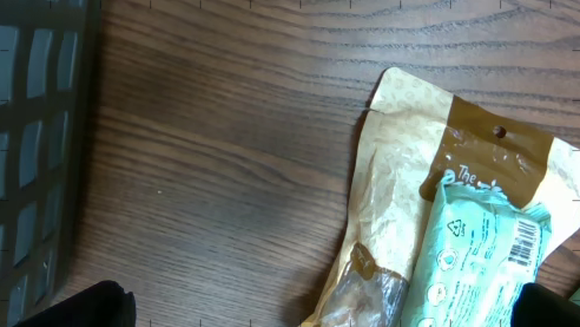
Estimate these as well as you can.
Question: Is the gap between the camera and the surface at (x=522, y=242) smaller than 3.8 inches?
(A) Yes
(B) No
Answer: B

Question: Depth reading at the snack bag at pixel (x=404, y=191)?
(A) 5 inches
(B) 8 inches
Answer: B

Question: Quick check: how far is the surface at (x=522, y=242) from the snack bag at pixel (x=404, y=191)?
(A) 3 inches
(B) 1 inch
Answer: A

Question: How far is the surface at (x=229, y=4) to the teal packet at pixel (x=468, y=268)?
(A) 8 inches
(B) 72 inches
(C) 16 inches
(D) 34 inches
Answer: A

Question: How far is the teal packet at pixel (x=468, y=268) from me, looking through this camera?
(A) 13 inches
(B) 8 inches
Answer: B

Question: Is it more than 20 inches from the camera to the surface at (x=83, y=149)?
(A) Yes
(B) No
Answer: B

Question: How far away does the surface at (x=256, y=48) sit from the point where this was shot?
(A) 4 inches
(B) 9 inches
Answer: B

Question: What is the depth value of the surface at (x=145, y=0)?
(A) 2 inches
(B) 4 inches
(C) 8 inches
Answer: C

